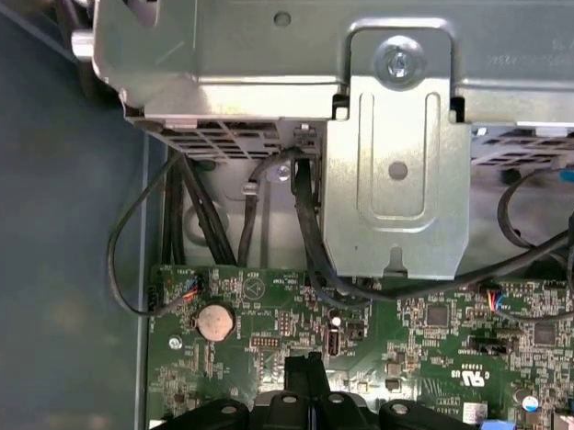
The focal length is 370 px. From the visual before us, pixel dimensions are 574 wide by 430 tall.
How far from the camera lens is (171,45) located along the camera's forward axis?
4.04 inches

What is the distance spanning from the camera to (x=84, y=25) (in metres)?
0.115

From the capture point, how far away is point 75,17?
0.372 feet

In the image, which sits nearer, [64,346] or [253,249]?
[64,346]

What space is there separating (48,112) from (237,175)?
11.1cm

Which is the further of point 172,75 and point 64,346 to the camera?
point 64,346

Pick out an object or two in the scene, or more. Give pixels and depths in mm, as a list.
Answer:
- bare-metal drive cage (396, 152): 123 mm

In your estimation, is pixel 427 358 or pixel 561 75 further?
pixel 427 358

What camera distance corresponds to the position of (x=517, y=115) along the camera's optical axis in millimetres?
124

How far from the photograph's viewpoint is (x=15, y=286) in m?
0.114

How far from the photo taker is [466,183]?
0.398 ft

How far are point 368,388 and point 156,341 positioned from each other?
0.123 m

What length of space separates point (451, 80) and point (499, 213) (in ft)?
0.316

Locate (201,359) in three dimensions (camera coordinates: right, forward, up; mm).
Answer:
(-48, 206, -83)

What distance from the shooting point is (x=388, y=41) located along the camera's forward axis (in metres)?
0.124

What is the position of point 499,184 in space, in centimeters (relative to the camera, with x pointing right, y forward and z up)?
(12.5, 21.5, 1.8)

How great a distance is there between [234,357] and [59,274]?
107 millimetres

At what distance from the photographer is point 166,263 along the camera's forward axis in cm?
21.6
